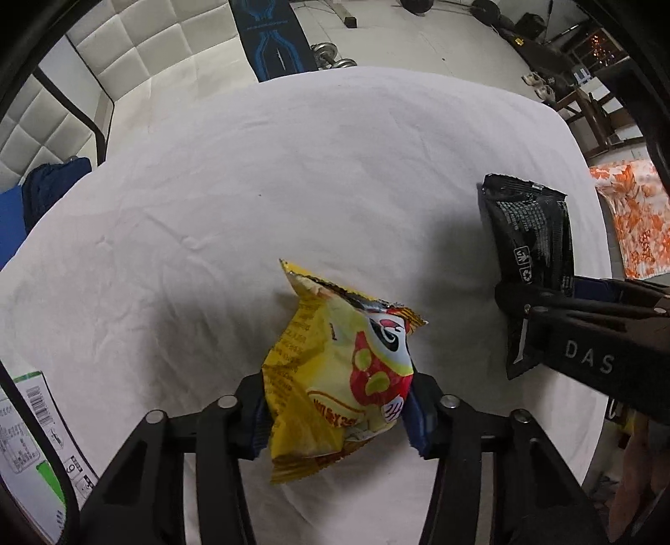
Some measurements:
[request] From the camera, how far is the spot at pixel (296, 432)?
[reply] approximately 7.2 centimeters
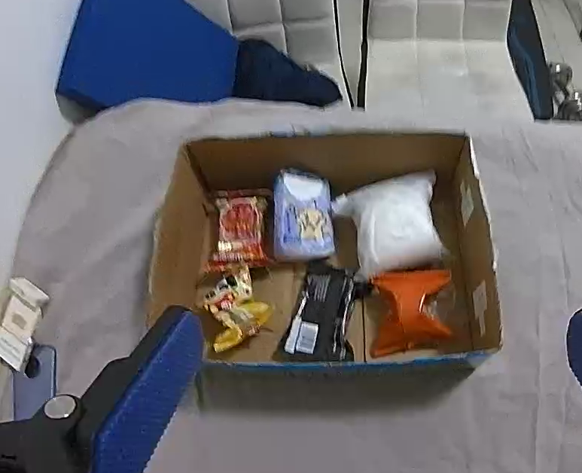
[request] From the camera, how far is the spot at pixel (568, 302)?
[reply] approximately 47.0 centimeters
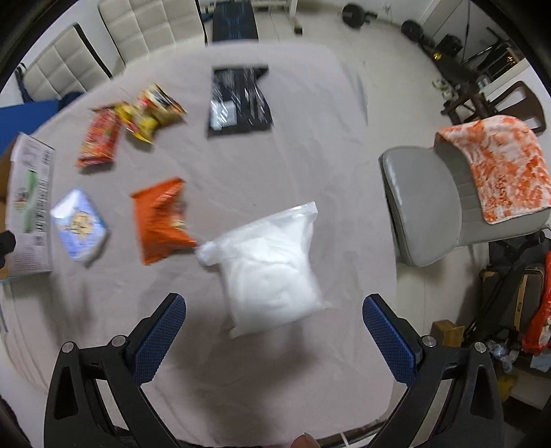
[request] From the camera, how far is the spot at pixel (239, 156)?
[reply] approximately 24.4 centimeters
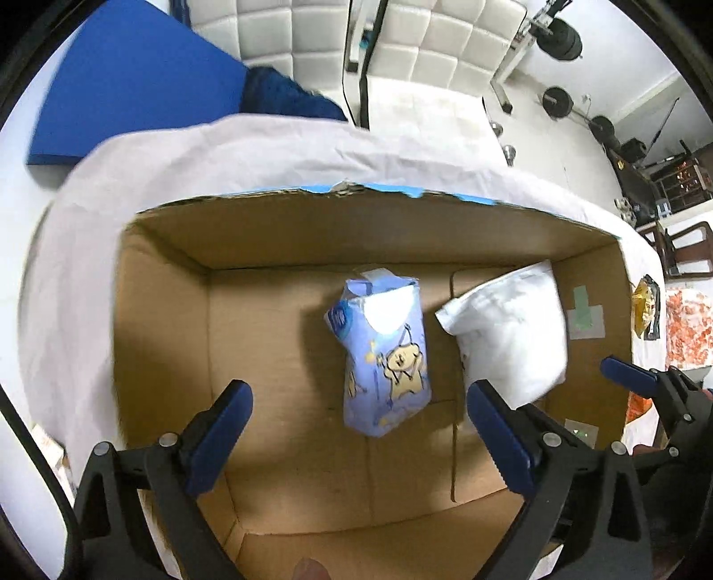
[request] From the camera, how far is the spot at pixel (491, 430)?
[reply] approximately 8.3 centimeters
